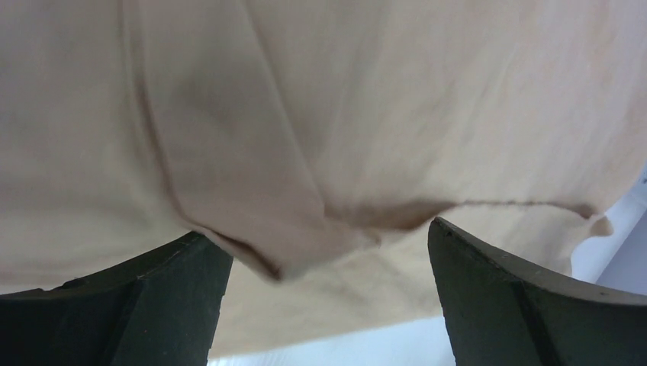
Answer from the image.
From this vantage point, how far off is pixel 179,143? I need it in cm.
14 centimetres.
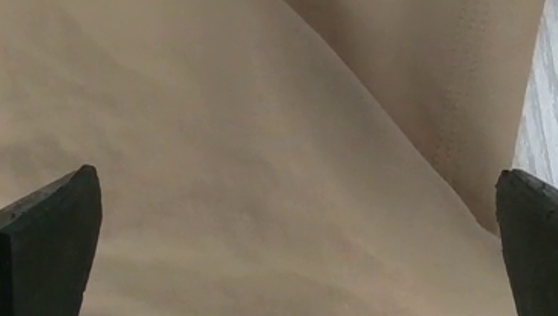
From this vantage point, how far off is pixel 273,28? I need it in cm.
20 centimetres.
